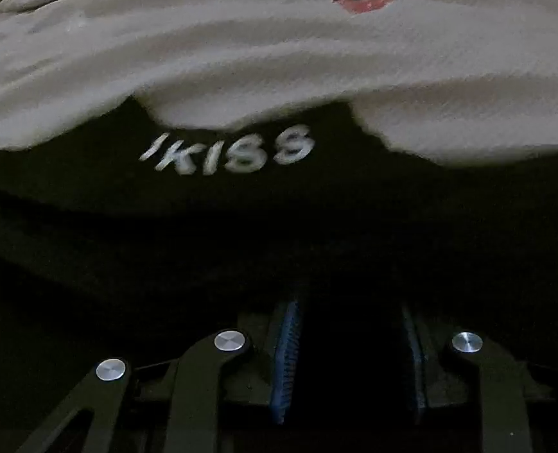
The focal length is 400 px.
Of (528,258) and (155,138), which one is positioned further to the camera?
(155,138)

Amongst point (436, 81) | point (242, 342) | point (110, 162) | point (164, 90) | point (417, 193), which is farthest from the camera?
point (164, 90)

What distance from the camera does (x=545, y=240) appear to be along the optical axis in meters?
0.13

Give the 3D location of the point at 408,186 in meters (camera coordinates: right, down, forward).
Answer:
(0.055, -0.017, 0.163)

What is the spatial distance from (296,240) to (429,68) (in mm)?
124

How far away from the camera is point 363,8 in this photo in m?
0.24

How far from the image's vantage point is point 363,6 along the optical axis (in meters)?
0.24

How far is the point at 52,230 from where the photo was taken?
194mm

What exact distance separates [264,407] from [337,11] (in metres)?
0.25

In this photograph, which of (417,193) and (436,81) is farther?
(436,81)

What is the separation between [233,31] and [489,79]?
17.4cm

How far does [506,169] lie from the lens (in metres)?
0.15

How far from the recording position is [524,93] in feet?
0.57

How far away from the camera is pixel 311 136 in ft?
0.61

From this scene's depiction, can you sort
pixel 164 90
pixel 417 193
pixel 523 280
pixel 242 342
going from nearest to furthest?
1. pixel 242 342
2. pixel 523 280
3. pixel 417 193
4. pixel 164 90

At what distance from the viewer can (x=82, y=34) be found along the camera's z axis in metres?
0.32

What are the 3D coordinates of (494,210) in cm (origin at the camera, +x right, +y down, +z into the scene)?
(8.7, -0.4, 14.3)

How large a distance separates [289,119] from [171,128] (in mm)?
71

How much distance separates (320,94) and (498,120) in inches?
3.81

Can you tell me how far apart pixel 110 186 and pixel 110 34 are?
0.19 m

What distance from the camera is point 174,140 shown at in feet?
0.68

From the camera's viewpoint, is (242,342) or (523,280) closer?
(242,342)

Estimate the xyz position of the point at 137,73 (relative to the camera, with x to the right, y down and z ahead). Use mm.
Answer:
(-106, -105, 257)
